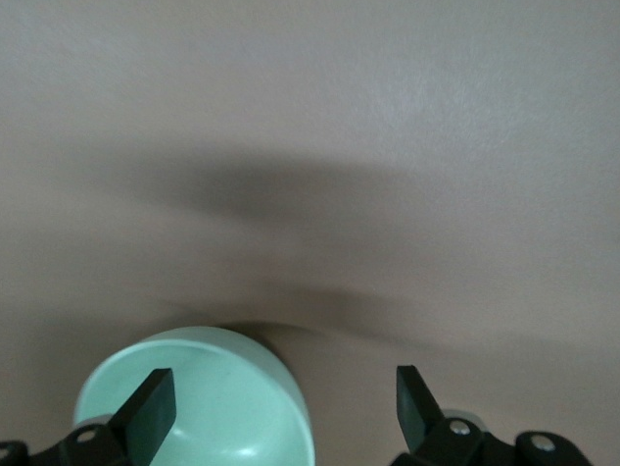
| the point at [65, 111] → the point at [205, 260] length (m) | 0.12 |
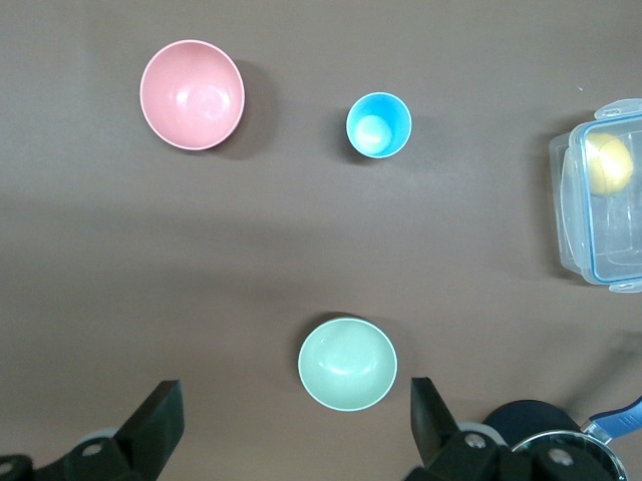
| the point at [620, 85] → the point at [25, 178] length (m) | 0.84 |
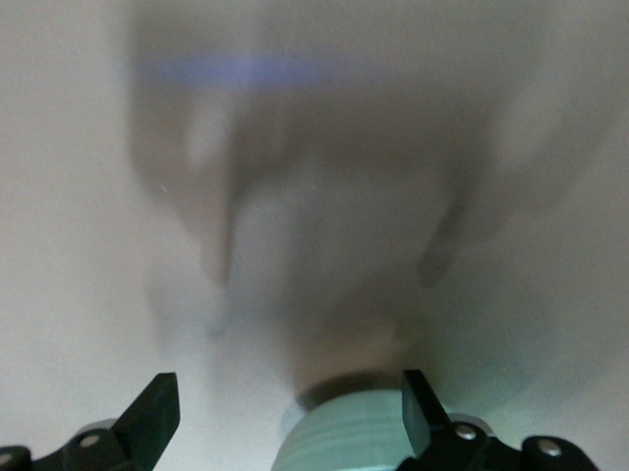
| the point at [84, 177] → the point at [235, 49] length (m) | 0.08 |
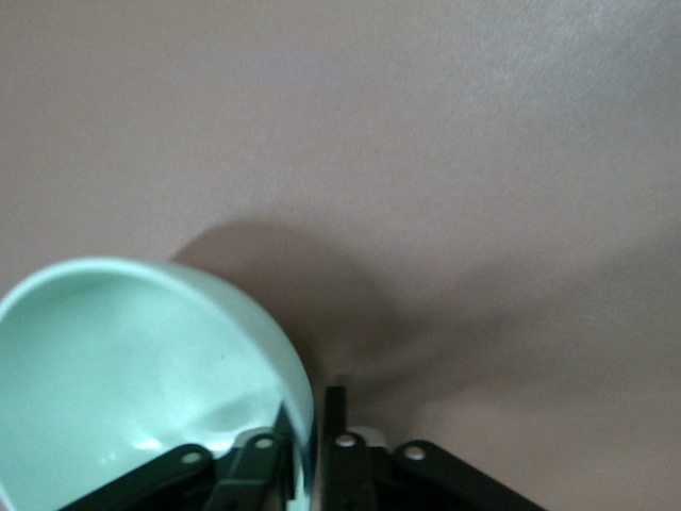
| the point at [181, 460] → the point at [332, 127] length (m) | 0.12 |
